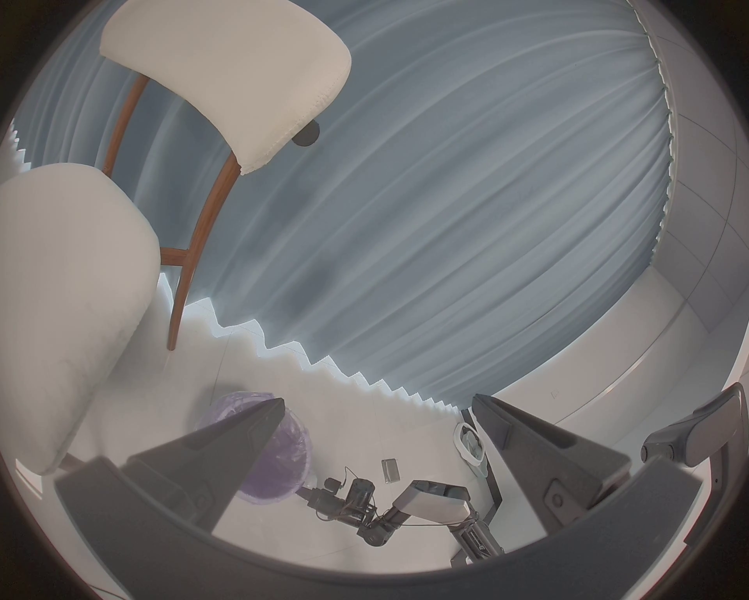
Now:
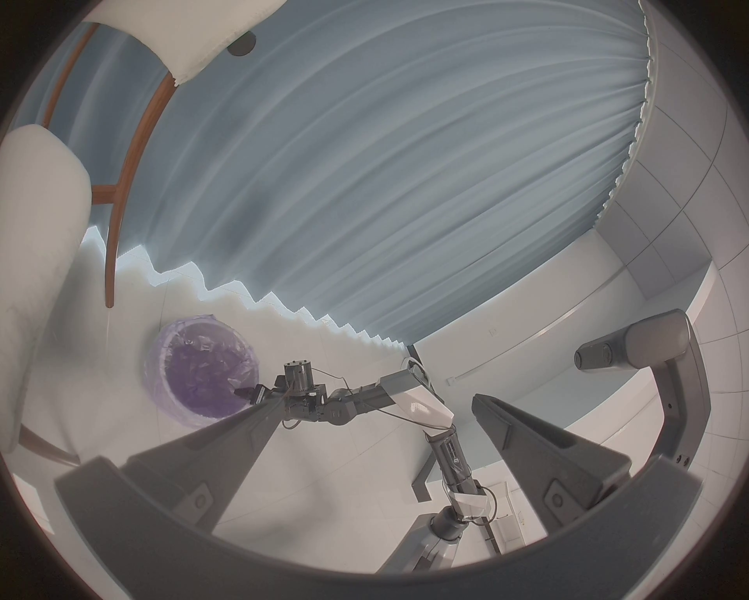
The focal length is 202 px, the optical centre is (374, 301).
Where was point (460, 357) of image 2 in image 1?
hidden
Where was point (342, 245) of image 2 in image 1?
[401, 313]
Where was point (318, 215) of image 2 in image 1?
[378, 285]
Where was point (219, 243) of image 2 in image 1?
[283, 307]
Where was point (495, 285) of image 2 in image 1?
[557, 343]
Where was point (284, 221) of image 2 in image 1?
[346, 290]
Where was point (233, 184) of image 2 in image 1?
[299, 255]
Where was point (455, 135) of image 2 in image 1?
[509, 198]
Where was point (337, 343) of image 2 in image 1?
[390, 408]
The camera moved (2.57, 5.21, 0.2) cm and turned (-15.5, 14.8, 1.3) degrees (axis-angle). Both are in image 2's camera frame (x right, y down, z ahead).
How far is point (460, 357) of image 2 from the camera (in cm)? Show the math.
Match in image 1: hidden, so can't triangulate
Estimated depth: about 218.6 cm
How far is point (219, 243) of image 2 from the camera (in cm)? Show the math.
Match in image 1: (283, 307)
Lens distortion: too large to triangulate
Estimated depth: about 55.6 cm
